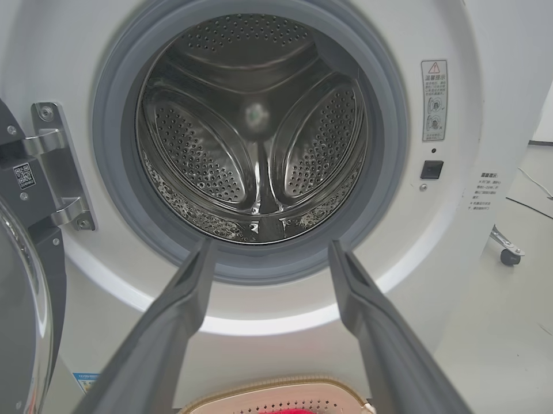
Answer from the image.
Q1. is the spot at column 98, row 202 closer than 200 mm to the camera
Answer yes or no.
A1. no

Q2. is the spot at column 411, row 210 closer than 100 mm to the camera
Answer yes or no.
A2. no

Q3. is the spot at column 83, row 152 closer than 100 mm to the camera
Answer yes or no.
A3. no

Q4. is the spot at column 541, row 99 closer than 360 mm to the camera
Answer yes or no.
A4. yes

